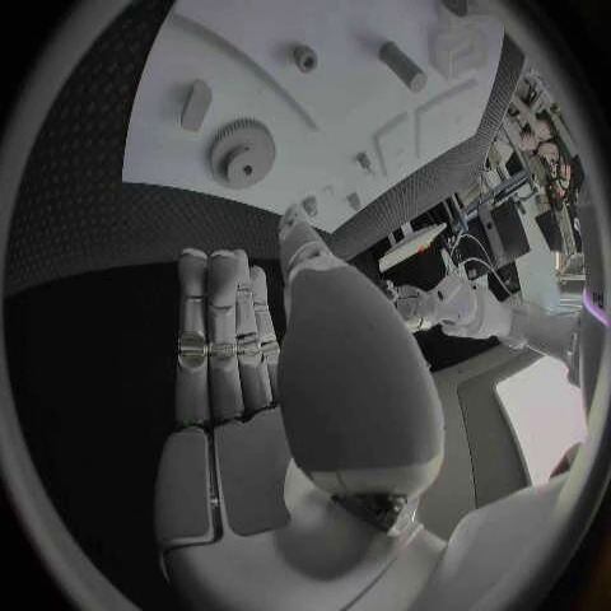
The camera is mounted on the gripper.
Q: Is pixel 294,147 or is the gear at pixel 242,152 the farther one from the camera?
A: It's pixel 294,147.
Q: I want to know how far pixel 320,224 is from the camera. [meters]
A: Approximately 0.336 m.
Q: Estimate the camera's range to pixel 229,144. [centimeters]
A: Looks like 11.0 cm.
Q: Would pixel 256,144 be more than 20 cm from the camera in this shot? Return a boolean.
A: False
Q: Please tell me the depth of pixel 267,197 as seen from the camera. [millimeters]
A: Maybe 203 mm.
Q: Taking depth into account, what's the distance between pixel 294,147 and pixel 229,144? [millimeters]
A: They're about 69 mm apart.
